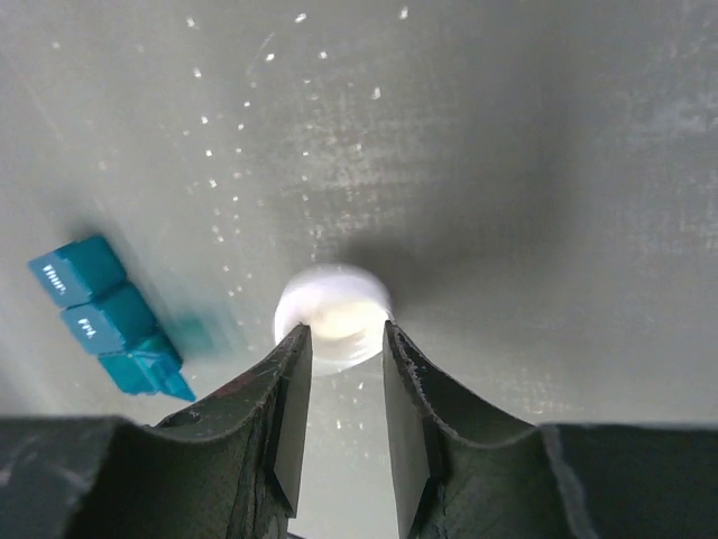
### Could you figure out which of the surface at (425, 254) and the surface at (583, 143) is farther away?
the surface at (425, 254)

### Which one's further back, the surface at (104, 236) or the surface at (453, 191)?
the surface at (104, 236)

### farther from camera: the surface at (77, 257) or the surface at (570, 234)?
the surface at (77, 257)

### Estimate how far from the lens the surface at (296, 69) is.
about 13.0 centimeters

### Give me the direct distance from the surface at (104, 236) to the surface at (583, 143).
about 21.5 centimeters

### Distance of the surface at (453, 191) relative to the surface at (570, 234)?
about 3.4 centimeters

